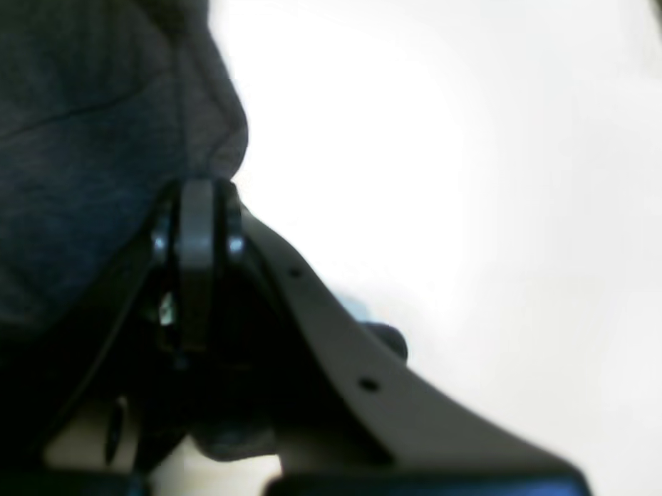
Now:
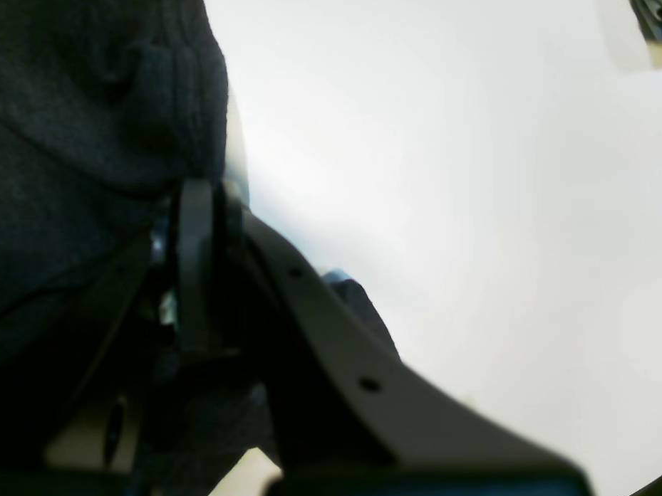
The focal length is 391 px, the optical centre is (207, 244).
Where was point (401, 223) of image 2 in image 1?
[429, 211]
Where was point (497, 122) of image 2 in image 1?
[545, 106]
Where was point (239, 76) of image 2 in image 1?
[254, 9]
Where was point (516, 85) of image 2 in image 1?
[569, 67]
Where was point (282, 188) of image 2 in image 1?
[292, 152]
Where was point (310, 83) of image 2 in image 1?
[338, 30]
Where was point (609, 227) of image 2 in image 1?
[657, 243]
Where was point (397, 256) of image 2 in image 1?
[422, 251]
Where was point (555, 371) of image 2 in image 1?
[589, 408]
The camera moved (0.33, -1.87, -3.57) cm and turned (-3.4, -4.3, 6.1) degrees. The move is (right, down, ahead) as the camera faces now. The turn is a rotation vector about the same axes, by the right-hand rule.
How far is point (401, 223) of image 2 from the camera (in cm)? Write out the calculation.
In image 1: (429, 211)
Lens distortion: small
Without the rotation = (429, 211) rotated by (3.4, 4.3, -6.1) degrees = (465, 159)
Parallax in x = 465 - 401 = 64 px
Pixels from centre = 465 - 207 = 258 px
Depth = (focal length × move right - pixels from centre × move ahead) / parallax = (391 × 0.33 - 258 × (-3.57)) / 64 = (129.03 - (-921.06)) / 64 = 1050.09 / 64 = 16.4 cm
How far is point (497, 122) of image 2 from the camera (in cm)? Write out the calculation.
In image 1: (545, 106)
Lens distortion: small
Without the rotation = (545, 106) rotated by (3.4, 4.3, -6.1) degrees = (590, 27)
Parallax in y = 27 - 122 = -95 px
Pixels from centre = 27 - 244 = -217 px
Depth = (focal length × move down - pixels from centre × move ahead) / parallax = (391 × (-1.87) - (-217) × (-3.57)) / (-95) = (-731.17 - 774.69) / (-95) = -1505.86 / (-95) = 15.9 cm
